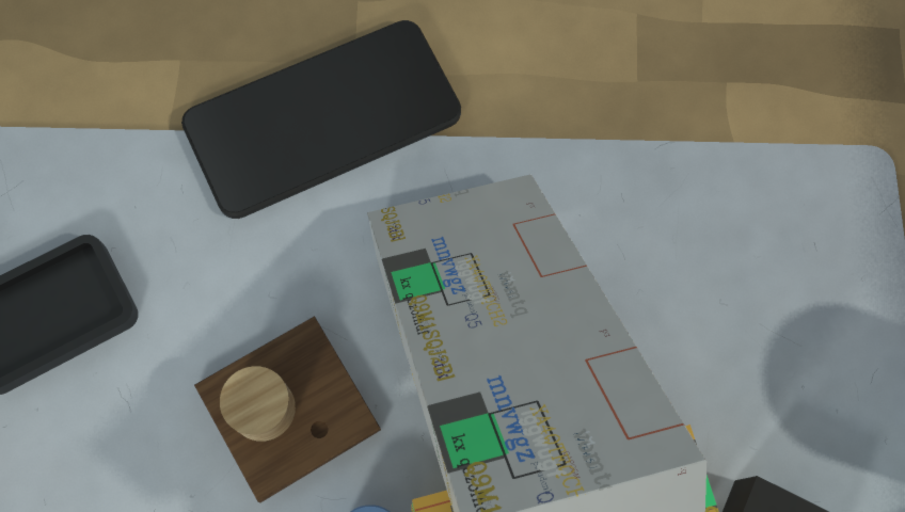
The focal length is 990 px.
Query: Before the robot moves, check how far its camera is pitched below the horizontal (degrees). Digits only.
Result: 73
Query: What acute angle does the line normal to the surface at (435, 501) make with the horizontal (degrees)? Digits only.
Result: 90
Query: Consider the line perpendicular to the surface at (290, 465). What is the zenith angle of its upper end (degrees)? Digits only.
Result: 0
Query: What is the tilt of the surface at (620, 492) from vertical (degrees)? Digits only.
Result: 39
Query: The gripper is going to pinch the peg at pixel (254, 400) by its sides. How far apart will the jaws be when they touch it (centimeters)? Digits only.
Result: 3.5
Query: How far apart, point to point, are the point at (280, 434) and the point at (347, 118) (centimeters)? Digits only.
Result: 19.1
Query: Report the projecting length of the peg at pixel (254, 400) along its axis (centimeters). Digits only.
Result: 3.3
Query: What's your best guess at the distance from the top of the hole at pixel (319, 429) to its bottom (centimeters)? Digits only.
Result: 0.4
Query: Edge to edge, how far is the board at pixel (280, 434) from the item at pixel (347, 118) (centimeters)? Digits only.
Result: 7.4
